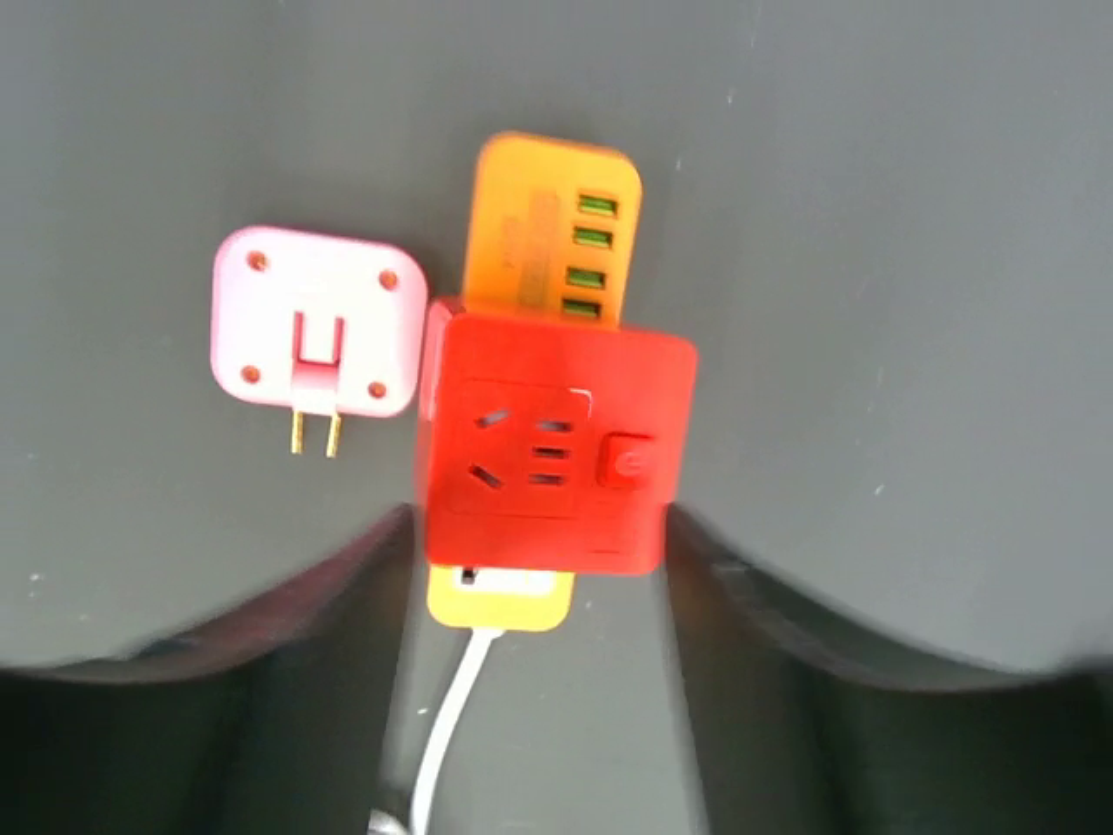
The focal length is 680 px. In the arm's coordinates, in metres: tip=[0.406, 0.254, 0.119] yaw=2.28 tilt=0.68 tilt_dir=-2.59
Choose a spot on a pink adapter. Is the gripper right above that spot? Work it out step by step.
Pink adapter: pixel (319, 313)
Going straight down, the gripper lands at: (535, 503)
Gap right in the image ≈ -0.061 m
Gap up in the image ≈ 0.039 m
Image right, in the arm's axes = (cos(yaw), sin(yaw)) = (cos(2.28), sin(2.28)) = (-0.651, 0.759)
Image up, in the arm's axes = (-sin(yaw), cos(yaw)) = (-0.759, -0.651)
Move = gap right * image right + gap up * image up = -0.061 * (-0.651, 0.759) + 0.039 * (-0.759, -0.651) = (0.010, -0.072) m
New position = tip + move = (0.406, 0.254) + (0.010, -0.072) = (0.416, 0.182) m
Length of the move = sqrt(0.010^2 + (-0.072)^2) = 0.073 m
Lined up (within 0.02 m)? 0.073 >= 0.02, so no
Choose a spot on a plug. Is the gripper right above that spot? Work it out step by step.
Plug: pixel (553, 418)
Going straight down, the gripper lands at: (535, 503)
Gap right in the image ≈ 0.003 m
Gap up in the image ≈ 0.021 m
Image right, in the arm's axes = (cos(yaw), sin(yaw)) = (cos(2.28), sin(2.28)) = (-0.651, 0.759)
Image up, in the arm's axes = (-sin(yaw), cos(yaw)) = (-0.759, -0.651)
Move = gap right * image right + gap up * image up = 0.003 * (-0.651, 0.759) + 0.021 * (-0.759, -0.651) = (-0.018, -0.011) m
New position = tip + move = (0.406, 0.254) + (-0.018, -0.011) = (0.388, 0.243) m
Length of the move = sqrt((-0.018)^2 + (-0.011)^2) = 0.021 m
Lined up (within 0.02 m)? 0.021 >= 0.02, so no
